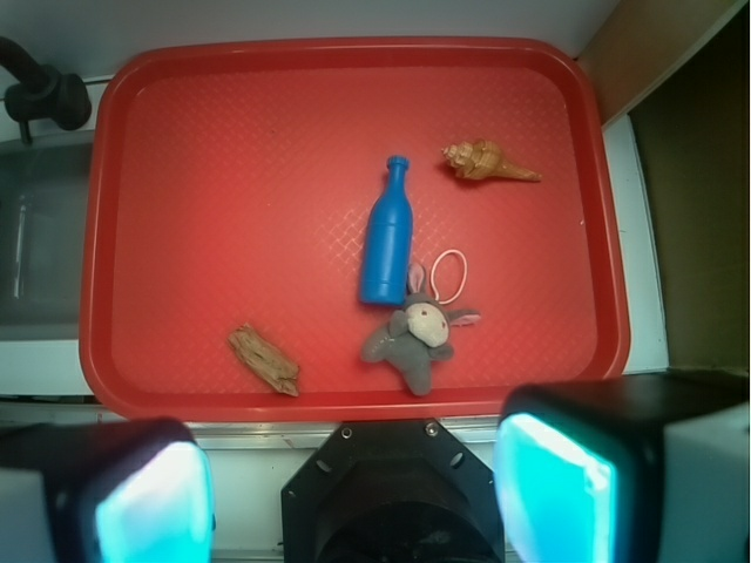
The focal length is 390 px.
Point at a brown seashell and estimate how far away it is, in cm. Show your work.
Position in the image: (487, 162)
Endpoints: (492, 142), (492, 177)
Apparent size = 177 - 142 = 35 px
Physical size ~ 2.5 cm
Depth = focal length * physical size / apparent size = 390 * 2.5 / 35 = 27.9 cm
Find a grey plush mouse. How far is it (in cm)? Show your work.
Position in the image: (417, 332)
Endpoints: (393, 313), (453, 354)
Apparent size = sqrt((453 - 393)**2 + (354 - 313)**2) = 73 px
Physical size ~ 5.0 cm
Depth = focal length * physical size / apparent size = 390 * 5.0 / 73 = 26.7 cm
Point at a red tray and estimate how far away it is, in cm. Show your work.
Position in the image: (100, 235)
Endpoints: (86, 236), (615, 223)
Apparent size = sqrt((615 - 86)**2 + (236 - 223)**2) = 529 px
Physical size ~ 40.1 cm
Depth = focal length * physical size / apparent size = 390 * 40.1 / 529 = 29.6 cm
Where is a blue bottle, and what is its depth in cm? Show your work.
Position in the image: (387, 235)
Endpoints: (380, 304), (399, 156)
Apparent size = sqrt((399 - 380)**2 + (304 - 156)**2) = 149 px
Physical size ~ 10.9 cm
Depth = focal length * physical size / apparent size = 390 * 10.9 / 149 = 28.5 cm
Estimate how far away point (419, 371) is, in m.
0.261
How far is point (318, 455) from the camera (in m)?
0.261
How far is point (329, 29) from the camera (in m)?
0.297
